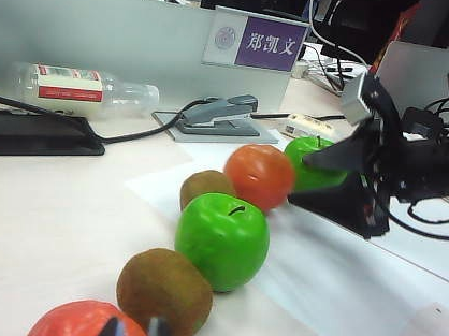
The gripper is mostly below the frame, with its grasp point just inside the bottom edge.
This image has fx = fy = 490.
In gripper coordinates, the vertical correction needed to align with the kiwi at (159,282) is 179 millimeters down.
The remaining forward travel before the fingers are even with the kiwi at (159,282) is 183 millimeters.
